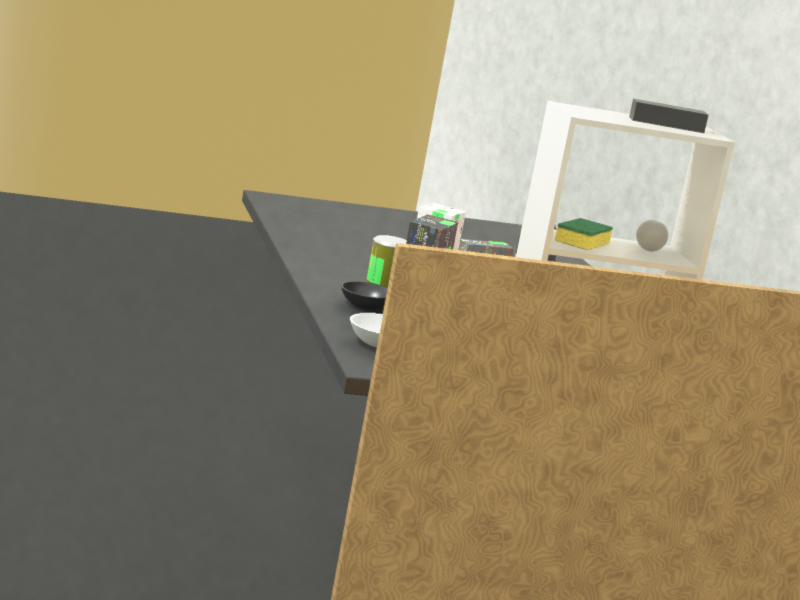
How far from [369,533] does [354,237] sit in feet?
3.959

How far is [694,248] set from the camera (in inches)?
107.92

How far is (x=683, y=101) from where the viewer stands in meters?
6.658

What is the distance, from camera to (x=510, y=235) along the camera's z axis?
3825 millimetres

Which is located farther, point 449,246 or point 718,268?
point 718,268

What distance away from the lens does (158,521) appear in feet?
13.300

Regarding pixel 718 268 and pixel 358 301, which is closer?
pixel 358 301

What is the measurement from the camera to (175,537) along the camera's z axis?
3980 mm

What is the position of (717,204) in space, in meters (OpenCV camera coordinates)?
(0.543, -0.163, 2.681)

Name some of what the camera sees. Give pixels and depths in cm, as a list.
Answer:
- ball [652,235]: 274.4 cm
- bowl [365,294]: 301.9 cm

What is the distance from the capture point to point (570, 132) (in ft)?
8.537

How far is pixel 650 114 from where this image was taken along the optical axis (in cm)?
268.4

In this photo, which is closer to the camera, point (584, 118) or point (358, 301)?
point (584, 118)

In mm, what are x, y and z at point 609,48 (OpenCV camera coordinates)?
(942, -1131, 7057)

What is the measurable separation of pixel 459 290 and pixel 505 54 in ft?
18.117

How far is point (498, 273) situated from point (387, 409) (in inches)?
10.39

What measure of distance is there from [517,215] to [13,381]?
3355 millimetres

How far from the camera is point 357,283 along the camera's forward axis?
3.019 meters
